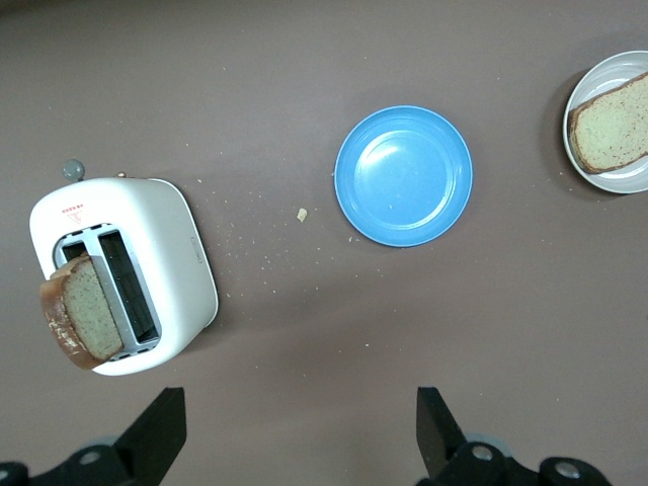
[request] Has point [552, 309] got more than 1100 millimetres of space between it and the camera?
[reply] no
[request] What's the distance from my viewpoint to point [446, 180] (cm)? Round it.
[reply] That's 57 centimetres.
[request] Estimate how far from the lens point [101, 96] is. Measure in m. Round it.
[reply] The camera is 0.56 metres from point [101, 96].
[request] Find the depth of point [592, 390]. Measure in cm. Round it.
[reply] It's 63 centimetres away.
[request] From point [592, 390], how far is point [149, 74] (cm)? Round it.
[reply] ~84 centimetres
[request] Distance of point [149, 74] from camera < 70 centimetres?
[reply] yes
